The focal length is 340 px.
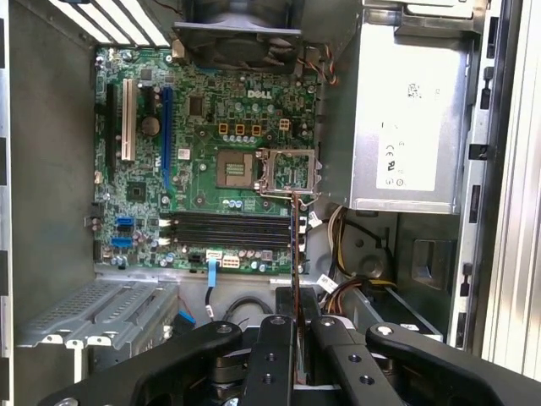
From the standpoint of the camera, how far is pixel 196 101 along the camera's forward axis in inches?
14.49

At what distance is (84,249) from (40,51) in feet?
0.655

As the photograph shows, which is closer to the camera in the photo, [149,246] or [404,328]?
[404,328]

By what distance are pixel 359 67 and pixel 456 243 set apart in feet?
0.472

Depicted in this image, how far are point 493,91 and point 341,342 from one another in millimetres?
215

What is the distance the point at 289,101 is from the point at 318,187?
102 mm

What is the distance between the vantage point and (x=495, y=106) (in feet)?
0.738

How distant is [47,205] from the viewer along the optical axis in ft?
0.982

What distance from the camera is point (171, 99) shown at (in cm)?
36.6

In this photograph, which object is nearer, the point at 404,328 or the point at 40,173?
the point at 404,328

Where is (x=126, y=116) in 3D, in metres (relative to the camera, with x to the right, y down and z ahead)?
(-0.156, -0.097, 0.356)

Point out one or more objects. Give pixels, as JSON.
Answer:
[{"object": "ram", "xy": [295, 245]}]

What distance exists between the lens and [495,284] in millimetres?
232

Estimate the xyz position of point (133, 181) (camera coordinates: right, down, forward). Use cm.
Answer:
(-15.5, -2.9, 37.5)

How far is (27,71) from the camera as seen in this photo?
0.267 metres

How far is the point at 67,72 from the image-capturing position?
0.319 metres

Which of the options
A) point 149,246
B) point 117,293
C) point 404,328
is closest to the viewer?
point 404,328

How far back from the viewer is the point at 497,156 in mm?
226
